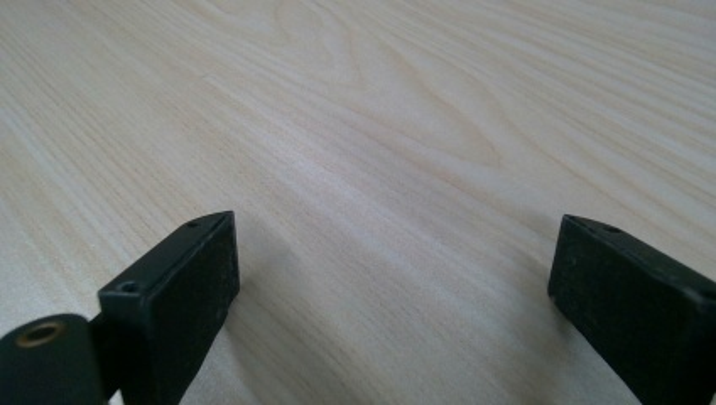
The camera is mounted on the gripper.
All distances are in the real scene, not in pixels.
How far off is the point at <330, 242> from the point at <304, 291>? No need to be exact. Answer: Roughly 16 millimeters.
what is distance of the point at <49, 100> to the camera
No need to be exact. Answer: Roughly 134 millimeters.
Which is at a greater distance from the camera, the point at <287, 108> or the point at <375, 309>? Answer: The point at <287, 108>.
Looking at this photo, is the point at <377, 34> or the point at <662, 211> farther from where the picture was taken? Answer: The point at <377, 34>.
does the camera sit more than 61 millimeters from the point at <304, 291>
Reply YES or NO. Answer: YES.
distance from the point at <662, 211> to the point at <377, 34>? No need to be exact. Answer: Roughly 119 millimeters.
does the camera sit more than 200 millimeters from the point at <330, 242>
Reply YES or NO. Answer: NO.
